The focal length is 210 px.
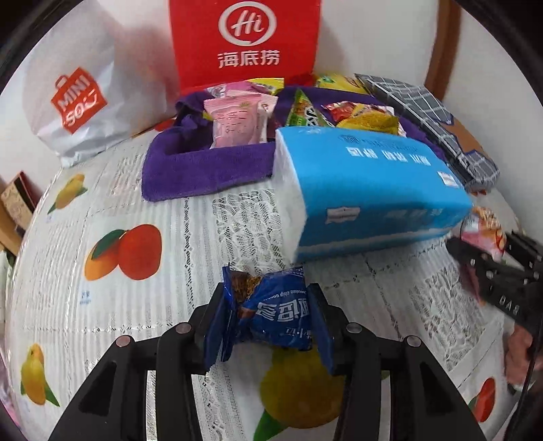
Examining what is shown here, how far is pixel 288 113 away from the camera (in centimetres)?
27.5

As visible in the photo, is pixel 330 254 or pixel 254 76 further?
pixel 254 76

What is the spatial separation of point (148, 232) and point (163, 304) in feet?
0.209

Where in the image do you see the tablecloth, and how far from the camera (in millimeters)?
(101, 312), 109 millimeters

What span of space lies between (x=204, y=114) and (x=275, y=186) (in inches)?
5.52

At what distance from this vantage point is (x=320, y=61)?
1.082 ft

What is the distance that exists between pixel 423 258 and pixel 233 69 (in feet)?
1.154

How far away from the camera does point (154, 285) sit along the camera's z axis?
0.125 metres

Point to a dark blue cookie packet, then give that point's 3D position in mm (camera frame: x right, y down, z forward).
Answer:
(272, 313), at (2, 38, 98)

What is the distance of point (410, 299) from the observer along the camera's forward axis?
4.74 inches

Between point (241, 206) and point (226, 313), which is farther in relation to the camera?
point (241, 206)

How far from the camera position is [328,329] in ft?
0.239

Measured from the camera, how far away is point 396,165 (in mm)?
112

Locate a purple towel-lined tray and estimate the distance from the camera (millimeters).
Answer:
(203, 165), 155 millimeters

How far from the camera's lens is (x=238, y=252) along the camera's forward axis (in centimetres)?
14.3

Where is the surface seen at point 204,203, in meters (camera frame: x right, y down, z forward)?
(-0.053, -0.027, 0.169)

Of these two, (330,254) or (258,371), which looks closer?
(258,371)

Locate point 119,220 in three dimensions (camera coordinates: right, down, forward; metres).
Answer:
(-0.137, -0.014, 0.157)

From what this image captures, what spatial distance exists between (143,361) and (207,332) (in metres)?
0.030

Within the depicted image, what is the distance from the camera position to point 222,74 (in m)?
0.250
